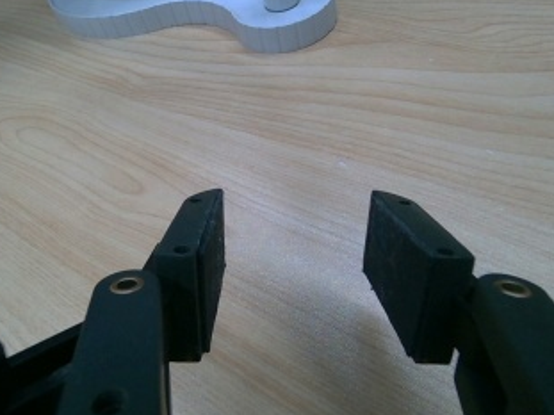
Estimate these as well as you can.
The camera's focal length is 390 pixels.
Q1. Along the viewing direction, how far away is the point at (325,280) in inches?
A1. ~5.1 inches

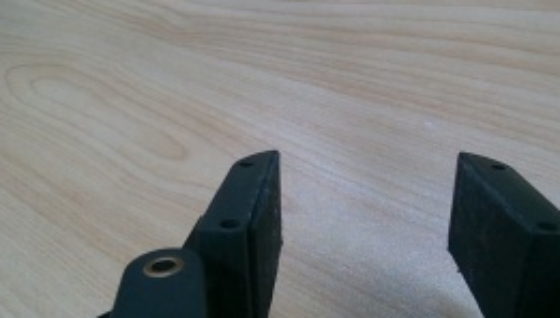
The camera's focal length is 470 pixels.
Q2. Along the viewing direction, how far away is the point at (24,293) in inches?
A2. ~6.1 inches

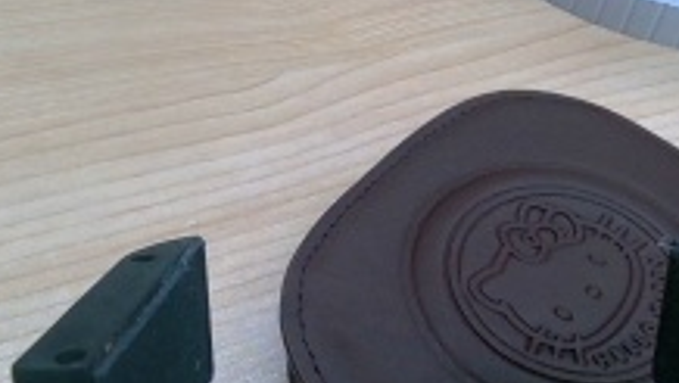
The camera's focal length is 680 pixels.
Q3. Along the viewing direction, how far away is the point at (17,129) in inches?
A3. ~7.4 inches

